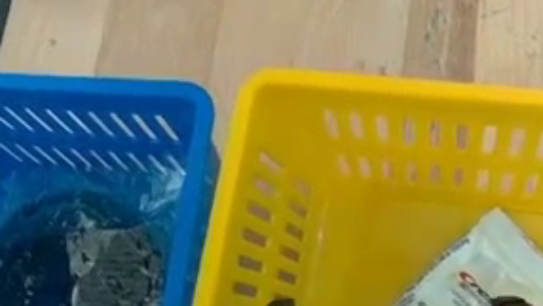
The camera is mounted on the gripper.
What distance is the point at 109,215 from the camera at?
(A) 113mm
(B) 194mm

B

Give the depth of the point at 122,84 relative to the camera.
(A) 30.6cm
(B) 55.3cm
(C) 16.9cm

C

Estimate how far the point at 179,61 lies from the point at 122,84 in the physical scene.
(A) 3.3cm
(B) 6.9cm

B

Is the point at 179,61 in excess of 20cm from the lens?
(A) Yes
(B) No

A

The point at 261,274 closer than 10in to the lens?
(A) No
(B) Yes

B

